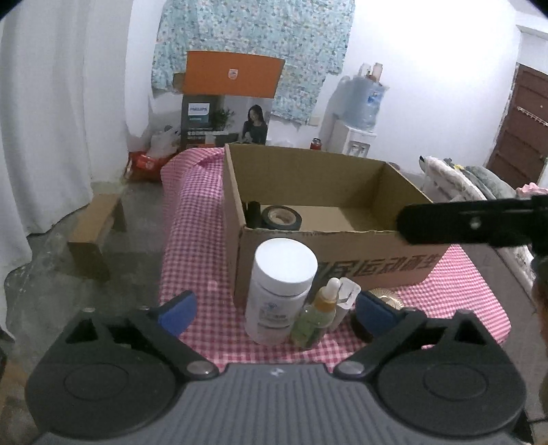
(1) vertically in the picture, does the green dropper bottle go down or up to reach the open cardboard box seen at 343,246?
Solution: Up
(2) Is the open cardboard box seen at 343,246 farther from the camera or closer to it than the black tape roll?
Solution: Closer
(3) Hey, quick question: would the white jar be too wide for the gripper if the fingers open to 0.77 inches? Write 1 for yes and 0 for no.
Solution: 1
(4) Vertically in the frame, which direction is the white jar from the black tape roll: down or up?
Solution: Down
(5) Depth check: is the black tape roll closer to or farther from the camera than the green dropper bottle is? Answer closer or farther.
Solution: Farther
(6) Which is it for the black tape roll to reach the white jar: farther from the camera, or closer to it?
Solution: Closer
